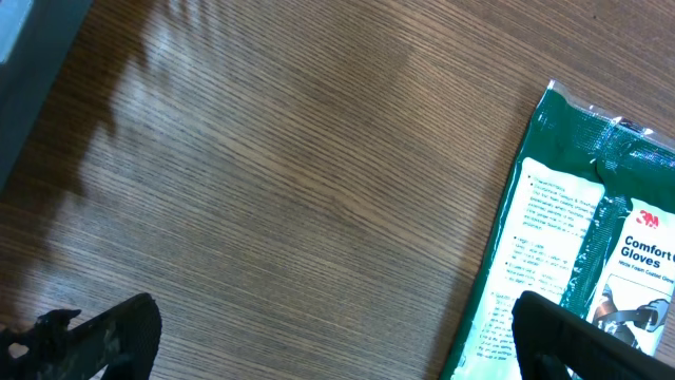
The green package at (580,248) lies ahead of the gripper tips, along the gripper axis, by 3.8in.
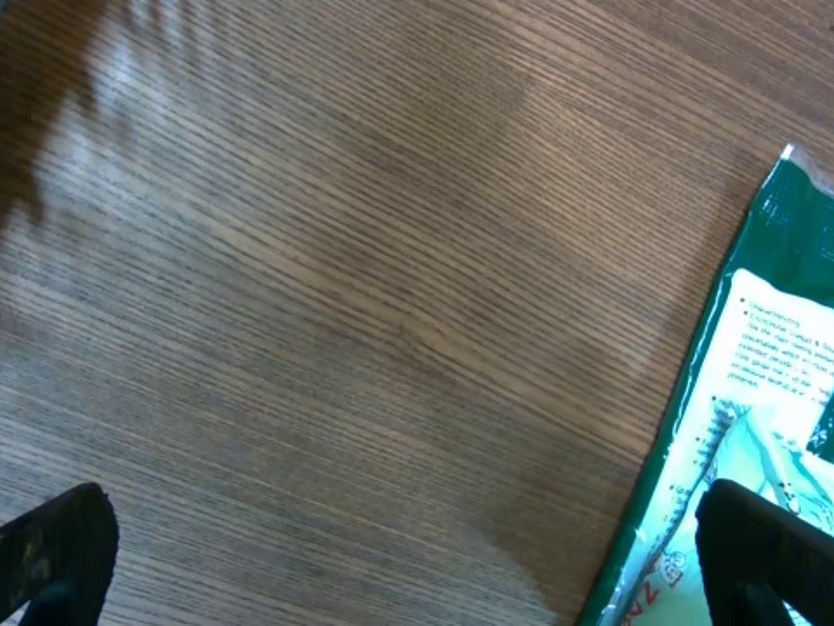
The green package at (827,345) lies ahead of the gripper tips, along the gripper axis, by 4.2in.
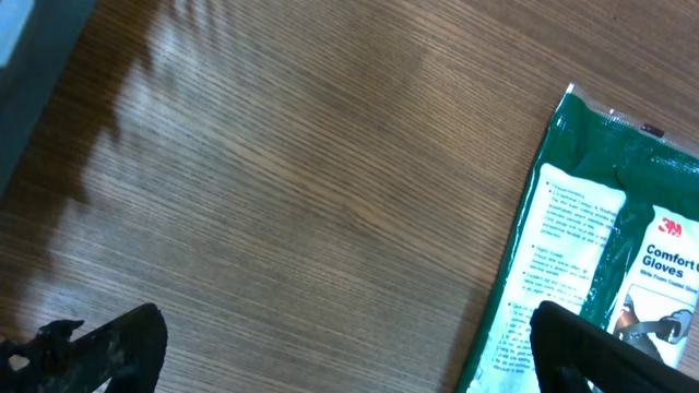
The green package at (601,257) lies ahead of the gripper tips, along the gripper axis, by 3.8in.
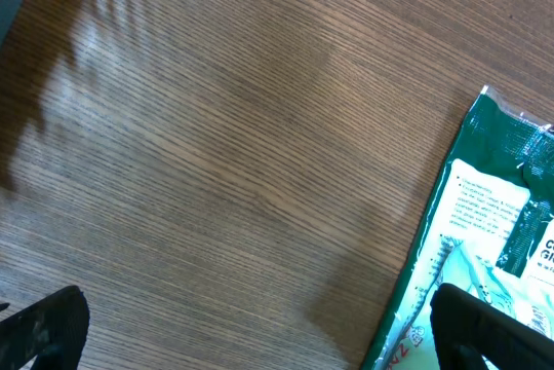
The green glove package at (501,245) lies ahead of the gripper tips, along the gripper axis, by 3.8in.
